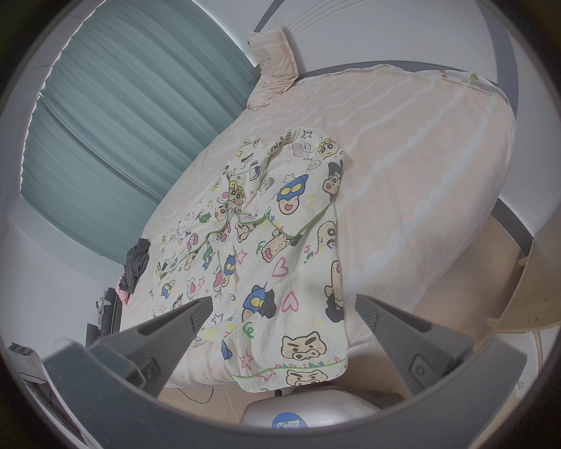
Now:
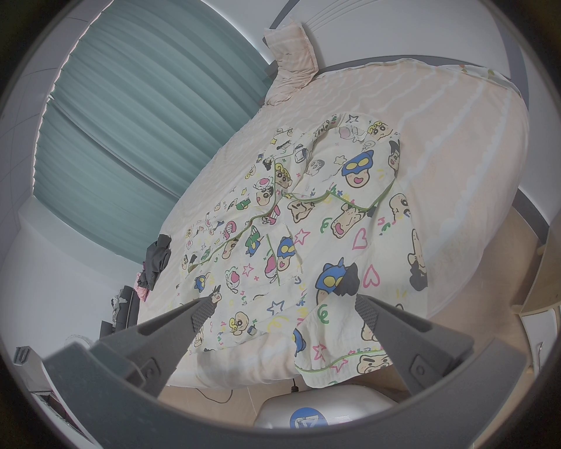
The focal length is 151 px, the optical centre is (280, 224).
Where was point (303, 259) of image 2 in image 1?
[239, 278]
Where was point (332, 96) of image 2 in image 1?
[302, 105]
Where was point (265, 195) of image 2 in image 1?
[222, 211]
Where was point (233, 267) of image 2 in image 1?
[192, 278]
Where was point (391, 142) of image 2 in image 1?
[331, 164]
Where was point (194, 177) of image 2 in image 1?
[175, 180]
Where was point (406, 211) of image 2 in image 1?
[329, 242]
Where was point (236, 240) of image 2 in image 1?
[196, 253]
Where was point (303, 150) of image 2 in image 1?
[256, 168]
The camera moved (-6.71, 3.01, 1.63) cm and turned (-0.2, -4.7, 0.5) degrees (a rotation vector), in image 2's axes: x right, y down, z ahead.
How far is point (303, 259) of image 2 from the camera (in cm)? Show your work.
Match in image 1: (239, 278)
Lens distortion: small
Without the rotation = (239, 278) rotated by (0.2, 4.7, -0.5) degrees = (253, 277)
Parallax in x = 253 - 303 = -50 px
Pixels from centre = 253 - 280 = -27 px
Depth = (focal length * move right - pixels from centre * move ahead) / parallax = (151 * (-6.71) - (-27) * 1.63) / (-50) = (-1013.21 - (-44.01)) / (-50) = -969.2 / (-50) = 19.4 cm
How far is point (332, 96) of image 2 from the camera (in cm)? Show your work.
Match in image 1: (302, 105)
Lens distortion: too large to triangulate
Depth ≈ 39.3 cm
